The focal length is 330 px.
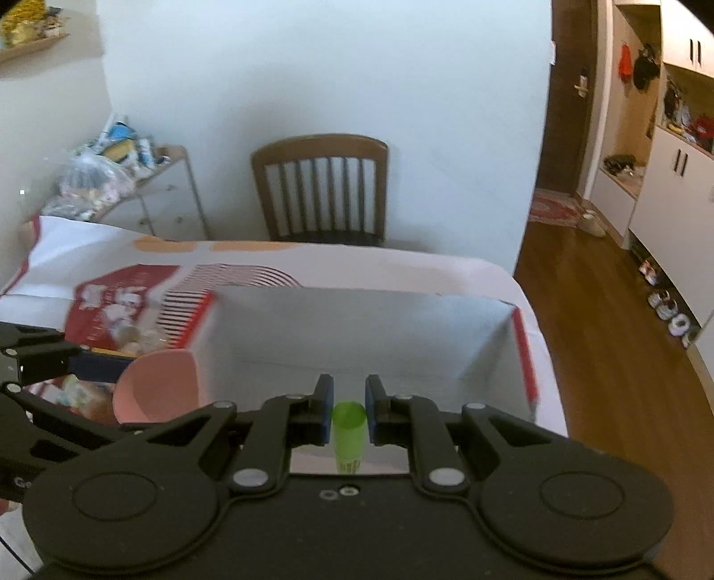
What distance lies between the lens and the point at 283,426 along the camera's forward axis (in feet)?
0.26

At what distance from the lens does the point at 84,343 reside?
382 mm

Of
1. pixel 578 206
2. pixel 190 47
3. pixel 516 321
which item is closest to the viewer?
pixel 516 321

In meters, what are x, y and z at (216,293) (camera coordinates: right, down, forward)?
(-0.125, -0.011, 0.291)

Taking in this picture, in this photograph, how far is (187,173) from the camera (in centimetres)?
110.3

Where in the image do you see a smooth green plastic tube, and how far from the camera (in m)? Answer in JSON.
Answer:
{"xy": [348, 431], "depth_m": 0.118}

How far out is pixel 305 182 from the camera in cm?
109.9

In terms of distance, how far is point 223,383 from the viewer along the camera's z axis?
312 mm

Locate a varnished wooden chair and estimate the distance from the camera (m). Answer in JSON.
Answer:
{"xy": [319, 192], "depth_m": 1.129}

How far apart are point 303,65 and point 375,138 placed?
0.34 meters

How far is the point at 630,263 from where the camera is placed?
5.539 feet

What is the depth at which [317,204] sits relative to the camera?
1148 millimetres

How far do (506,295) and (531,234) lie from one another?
188.9 cm

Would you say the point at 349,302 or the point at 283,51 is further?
the point at 283,51

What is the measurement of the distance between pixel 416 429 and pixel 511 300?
386 millimetres

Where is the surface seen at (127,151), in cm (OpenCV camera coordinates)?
(-77.0, -53.0, 86.3)

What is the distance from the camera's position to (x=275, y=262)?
49.7cm

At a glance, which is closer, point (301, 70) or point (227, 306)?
point (227, 306)

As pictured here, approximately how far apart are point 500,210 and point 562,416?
0.98 meters
